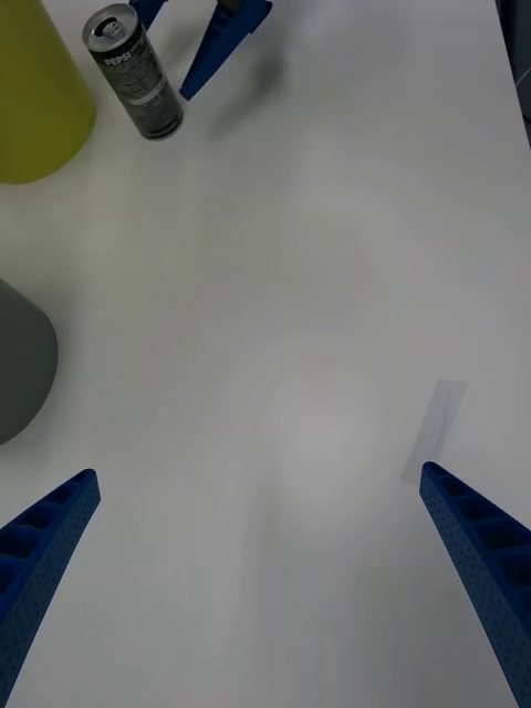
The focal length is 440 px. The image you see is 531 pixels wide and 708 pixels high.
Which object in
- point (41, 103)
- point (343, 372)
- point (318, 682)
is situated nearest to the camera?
point (318, 682)

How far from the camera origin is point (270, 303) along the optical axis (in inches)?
15.00

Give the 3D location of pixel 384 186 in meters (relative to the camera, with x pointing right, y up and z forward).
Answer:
(0.110, 0.155, 0.395)

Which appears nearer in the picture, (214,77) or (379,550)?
(379,550)

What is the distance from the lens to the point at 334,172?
0.410 m

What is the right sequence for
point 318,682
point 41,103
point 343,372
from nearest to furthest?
point 318,682 < point 343,372 < point 41,103

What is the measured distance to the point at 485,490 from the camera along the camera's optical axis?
30.0cm

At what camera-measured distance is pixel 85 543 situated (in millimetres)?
346

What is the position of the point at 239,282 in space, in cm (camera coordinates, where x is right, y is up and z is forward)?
(-2.2, 6.7, 39.4)

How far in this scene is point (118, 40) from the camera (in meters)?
0.371

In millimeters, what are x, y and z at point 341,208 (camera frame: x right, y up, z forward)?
(71, 135, 397)

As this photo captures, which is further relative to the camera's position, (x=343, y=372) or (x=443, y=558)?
(x=343, y=372)

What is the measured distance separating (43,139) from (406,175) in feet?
1.213

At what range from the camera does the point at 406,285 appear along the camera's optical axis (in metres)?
0.362

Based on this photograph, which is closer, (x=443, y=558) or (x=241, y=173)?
(x=443, y=558)

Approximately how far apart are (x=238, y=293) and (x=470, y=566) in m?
0.309

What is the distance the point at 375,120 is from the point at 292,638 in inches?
17.64

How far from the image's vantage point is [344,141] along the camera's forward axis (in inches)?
16.45

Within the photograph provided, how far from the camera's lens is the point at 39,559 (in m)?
0.113

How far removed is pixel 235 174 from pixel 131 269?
0.140 m

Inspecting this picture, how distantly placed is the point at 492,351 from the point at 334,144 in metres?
0.245

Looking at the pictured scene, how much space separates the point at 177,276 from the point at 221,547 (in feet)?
0.786

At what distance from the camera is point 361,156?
40.9 centimetres
